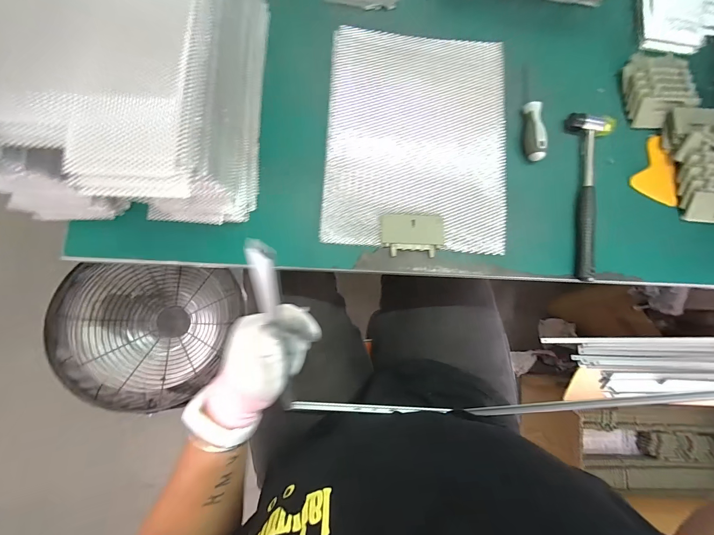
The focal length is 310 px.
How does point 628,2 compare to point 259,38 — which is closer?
point 259,38

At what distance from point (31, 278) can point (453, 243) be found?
5.260 feet

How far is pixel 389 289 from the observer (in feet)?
2.12

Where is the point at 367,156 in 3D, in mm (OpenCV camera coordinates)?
(15, -155, 437)

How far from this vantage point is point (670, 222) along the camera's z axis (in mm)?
458

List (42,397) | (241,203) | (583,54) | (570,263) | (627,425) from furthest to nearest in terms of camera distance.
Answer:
(42,397) > (627,425) > (583,54) > (570,263) > (241,203)

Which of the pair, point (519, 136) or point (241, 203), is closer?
point (241, 203)

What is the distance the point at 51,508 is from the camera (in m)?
1.46

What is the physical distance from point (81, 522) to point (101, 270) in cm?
167.7

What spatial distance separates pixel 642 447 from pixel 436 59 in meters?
1.10

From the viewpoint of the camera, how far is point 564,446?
0.72m

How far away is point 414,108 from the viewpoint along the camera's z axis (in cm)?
45.9

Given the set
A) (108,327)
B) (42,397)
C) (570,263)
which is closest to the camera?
(570,263)

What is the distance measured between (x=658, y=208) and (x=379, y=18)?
500mm

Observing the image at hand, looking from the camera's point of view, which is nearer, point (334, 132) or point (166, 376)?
point (334, 132)

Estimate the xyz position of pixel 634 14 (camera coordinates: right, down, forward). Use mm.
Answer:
(441, -402, 498)

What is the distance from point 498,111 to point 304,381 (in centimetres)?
48.8

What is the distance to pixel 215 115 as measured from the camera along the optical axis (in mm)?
323

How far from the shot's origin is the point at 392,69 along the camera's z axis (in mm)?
462

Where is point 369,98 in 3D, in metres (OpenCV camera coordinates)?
(0.017, -0.244, 0.453)

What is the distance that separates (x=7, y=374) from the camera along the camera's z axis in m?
1.27

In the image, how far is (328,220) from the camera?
16.44 inches

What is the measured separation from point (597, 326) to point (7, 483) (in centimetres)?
237.2
